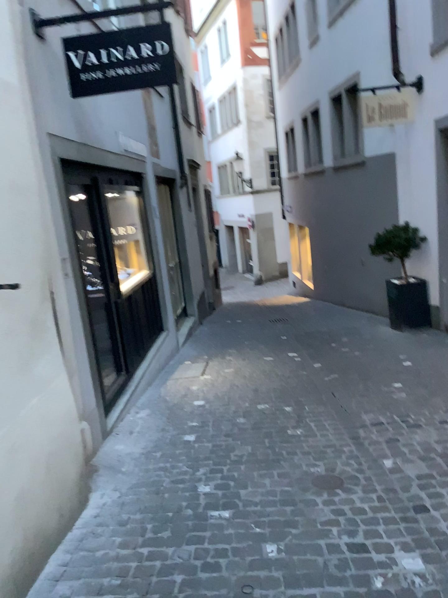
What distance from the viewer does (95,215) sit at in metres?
4.41

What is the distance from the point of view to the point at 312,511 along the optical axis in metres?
2.50

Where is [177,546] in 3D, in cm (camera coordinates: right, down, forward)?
(-21, 116, 227)

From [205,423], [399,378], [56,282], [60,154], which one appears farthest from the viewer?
[399,378]

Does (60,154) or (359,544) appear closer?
(359,544)

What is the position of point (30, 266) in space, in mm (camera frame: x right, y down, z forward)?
(-886, -120, 2287)

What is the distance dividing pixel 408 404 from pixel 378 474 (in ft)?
4.20

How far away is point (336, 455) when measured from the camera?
3156mm

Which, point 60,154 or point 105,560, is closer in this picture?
point 105,560

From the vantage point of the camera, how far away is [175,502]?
2689mm

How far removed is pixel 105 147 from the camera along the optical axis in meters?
4.63

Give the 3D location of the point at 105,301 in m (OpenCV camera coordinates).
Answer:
(-1.07, 0.08, 4.50)

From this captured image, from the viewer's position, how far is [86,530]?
2473 mm

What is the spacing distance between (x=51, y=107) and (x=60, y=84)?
25cm

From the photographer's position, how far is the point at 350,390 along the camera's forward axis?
4.50 m

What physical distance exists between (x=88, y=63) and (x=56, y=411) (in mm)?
2314

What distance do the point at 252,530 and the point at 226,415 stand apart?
173cm

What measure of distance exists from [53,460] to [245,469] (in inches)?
47.2

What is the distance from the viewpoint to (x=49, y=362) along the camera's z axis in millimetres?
2395

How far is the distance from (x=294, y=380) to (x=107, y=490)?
8.16 ft

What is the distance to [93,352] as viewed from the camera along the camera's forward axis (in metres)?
3.85

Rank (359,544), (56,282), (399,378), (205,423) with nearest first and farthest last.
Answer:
(359,544)
(56,282)
(205,423)
(399,378)

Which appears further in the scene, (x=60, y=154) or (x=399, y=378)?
(x=399, y=378)
